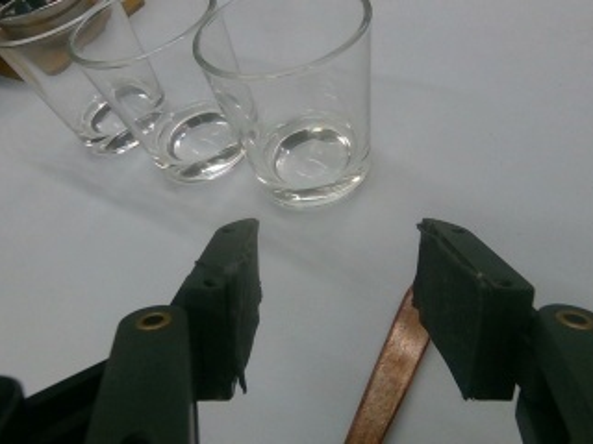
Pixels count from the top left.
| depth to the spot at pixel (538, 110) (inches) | 8.7 |
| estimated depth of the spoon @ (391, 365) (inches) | 6.0 |
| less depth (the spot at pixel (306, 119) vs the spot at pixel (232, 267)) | spot at pixel (232, 267) |
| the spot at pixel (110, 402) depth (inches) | 2.1 |
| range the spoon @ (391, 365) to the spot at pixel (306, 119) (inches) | 4.0 |
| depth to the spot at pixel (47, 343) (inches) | 7.7 |
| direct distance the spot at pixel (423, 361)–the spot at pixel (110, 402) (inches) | 5.1 |
